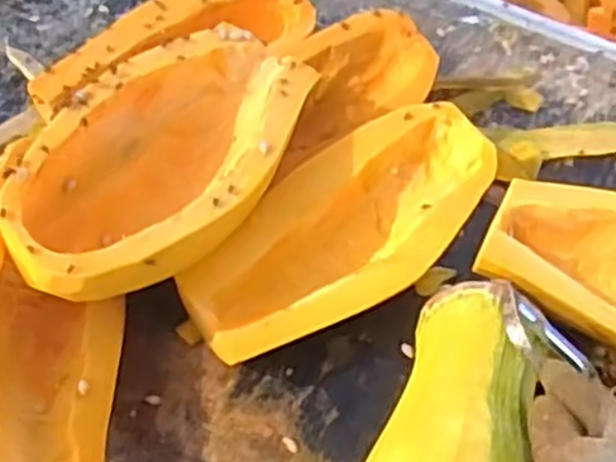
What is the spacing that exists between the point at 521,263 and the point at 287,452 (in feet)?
0.673

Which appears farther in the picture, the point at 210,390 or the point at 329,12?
the point at 329,12

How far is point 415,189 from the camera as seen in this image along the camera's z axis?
0.643 metres

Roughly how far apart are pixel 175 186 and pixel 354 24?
219 millimetres

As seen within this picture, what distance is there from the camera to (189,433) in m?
0.550

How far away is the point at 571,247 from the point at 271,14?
33.3 cm

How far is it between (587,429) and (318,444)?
188 millimetres

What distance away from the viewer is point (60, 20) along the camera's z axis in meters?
0.795

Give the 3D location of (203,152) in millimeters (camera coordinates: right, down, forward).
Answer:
(-81, -61, 618)

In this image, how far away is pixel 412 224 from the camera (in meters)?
0.603

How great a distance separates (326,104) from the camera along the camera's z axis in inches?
27.01

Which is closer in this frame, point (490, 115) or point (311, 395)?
point (311, 395)

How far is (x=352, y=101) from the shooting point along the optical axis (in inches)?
27.21

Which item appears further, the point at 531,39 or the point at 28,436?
the point at 531,39

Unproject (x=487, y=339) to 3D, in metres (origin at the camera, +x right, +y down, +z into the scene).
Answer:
(0.110, 0.067, 0.504)

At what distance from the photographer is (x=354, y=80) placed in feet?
2.281

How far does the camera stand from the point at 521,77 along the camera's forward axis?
0.785 m

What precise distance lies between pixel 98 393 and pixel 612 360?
1.212ft

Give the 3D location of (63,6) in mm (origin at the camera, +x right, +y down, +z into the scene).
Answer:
(-251, -230, 811)

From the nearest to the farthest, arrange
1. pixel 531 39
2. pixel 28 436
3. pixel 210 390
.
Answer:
pixel 28 436, pixel 210 390, pixel 531 39

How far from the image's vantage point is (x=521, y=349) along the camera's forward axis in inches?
19.26

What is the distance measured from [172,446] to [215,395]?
0.148 feet

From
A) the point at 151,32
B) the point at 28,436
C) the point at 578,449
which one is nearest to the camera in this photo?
the point at 578,449
